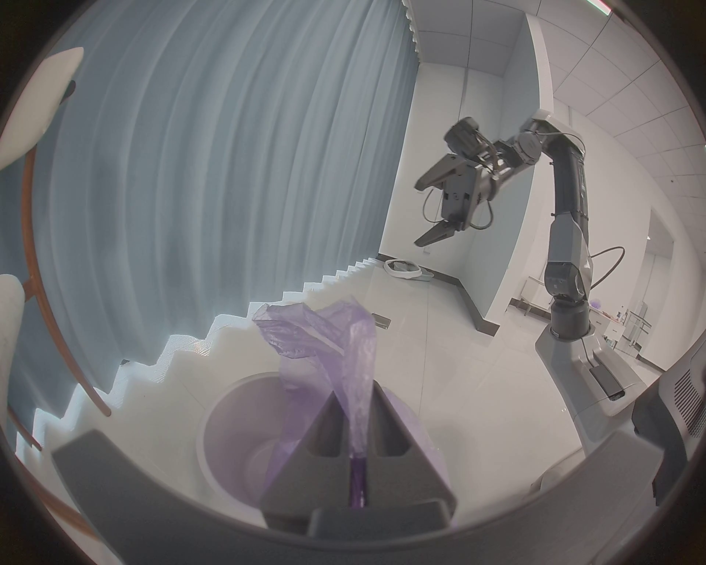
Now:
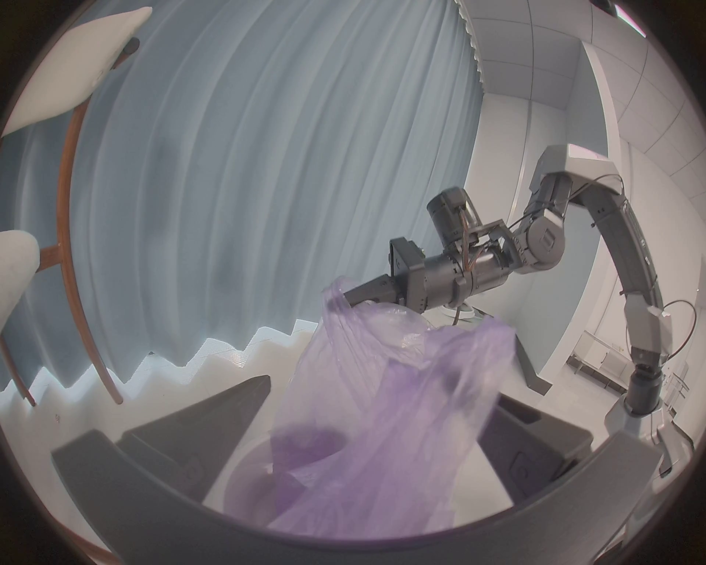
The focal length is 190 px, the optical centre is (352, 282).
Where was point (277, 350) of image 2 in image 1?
[237, 334]
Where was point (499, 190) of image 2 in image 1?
[435, 155]
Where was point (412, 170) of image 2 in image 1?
[342, 144]
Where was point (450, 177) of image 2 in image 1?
[384, 146]
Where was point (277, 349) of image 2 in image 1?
[237, 333]
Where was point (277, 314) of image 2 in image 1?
[230, 298]
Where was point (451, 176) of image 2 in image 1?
[385, 145]
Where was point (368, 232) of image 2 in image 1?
[304, 209]
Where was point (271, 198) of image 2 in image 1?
[204, 191]
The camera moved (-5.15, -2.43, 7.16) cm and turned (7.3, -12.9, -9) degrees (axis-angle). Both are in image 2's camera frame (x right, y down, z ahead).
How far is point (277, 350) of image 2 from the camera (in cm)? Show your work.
Same point in image 1: (237, 334)
Lens distortion: too large to triangulate
Depth ≈ 70.8 cm
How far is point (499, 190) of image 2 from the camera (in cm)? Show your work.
Same point in image 1: (435, 155)
Lens distortion: too large to triangulate
Depth ≈ 155.9 cm
